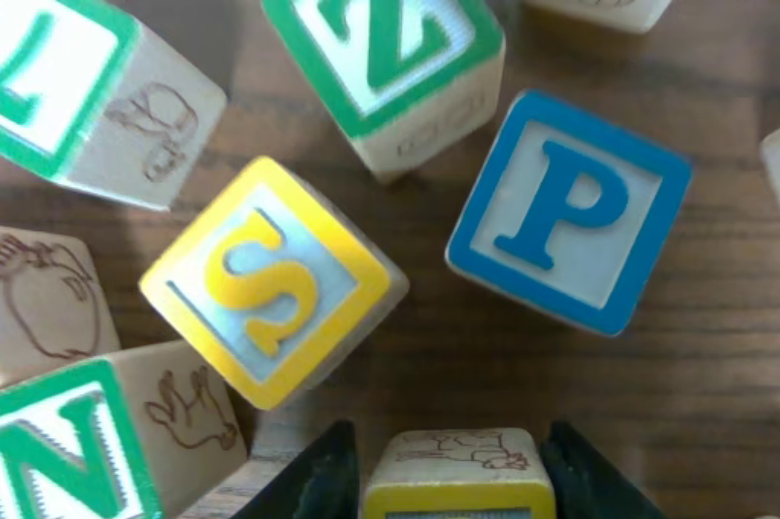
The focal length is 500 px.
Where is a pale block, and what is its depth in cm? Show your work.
Position in the image: (274, 286)
Opposite edges: (203, 355), (342, 216)
Span in pixels = √((342 − 203)² + (355 − 216)²) = 197 px
True span ≈ 3.1 cm
Depth = focal length × true span ÷ span in pixels = 500 × 3.1 ÷ 197 = 7.9 cm
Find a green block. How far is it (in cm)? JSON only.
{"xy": [51, 466], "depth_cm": 7.7}
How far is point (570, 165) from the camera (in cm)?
7.6
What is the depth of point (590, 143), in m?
0.076
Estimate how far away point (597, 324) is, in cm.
7.5
